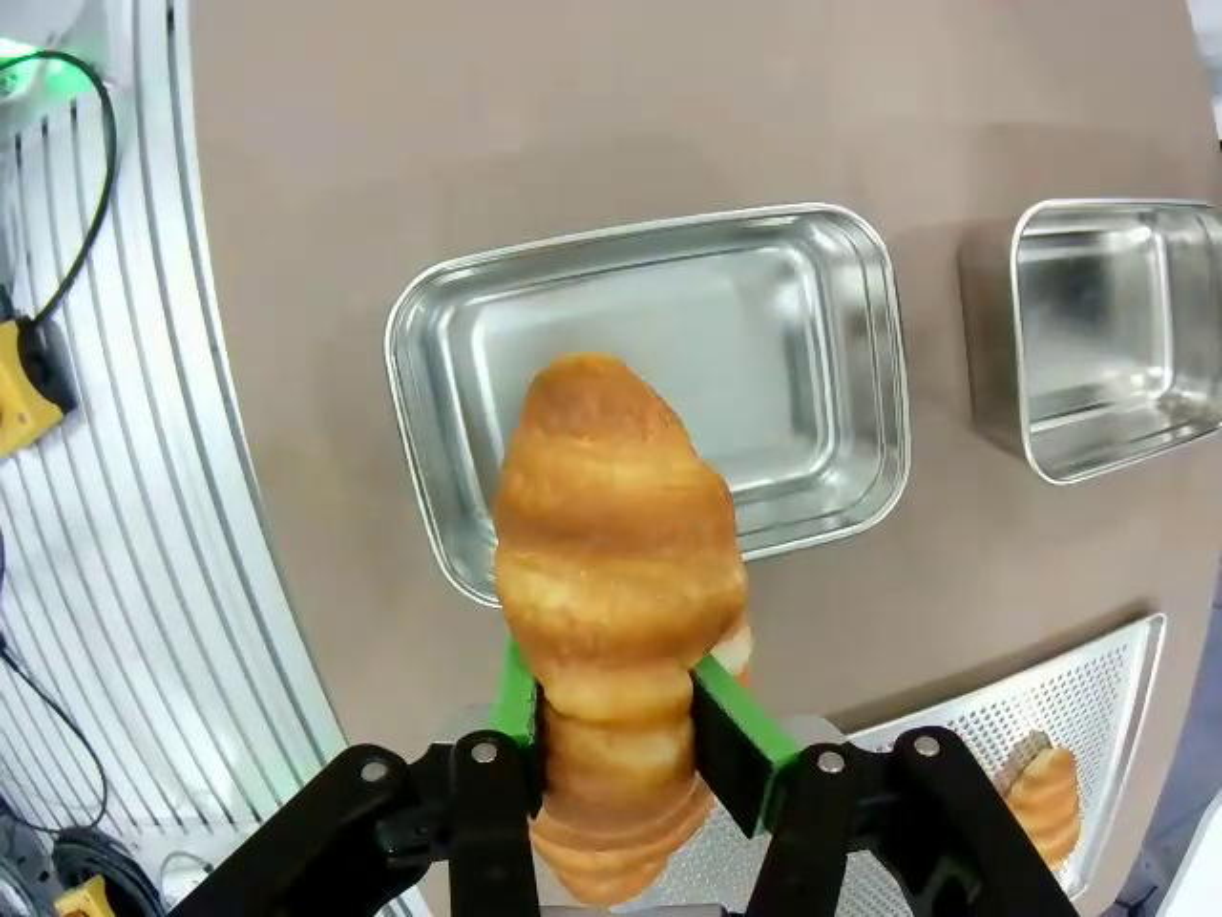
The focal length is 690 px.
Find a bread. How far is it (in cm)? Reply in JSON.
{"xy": [621, 577], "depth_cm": 11.3}
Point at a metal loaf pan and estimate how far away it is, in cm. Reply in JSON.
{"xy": [757, 316], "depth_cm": 28.6}
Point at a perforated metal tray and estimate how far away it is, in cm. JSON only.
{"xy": [1089, 696], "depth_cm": 37.7}
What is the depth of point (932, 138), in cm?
27.8
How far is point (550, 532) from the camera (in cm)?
11.5
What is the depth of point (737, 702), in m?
0.115
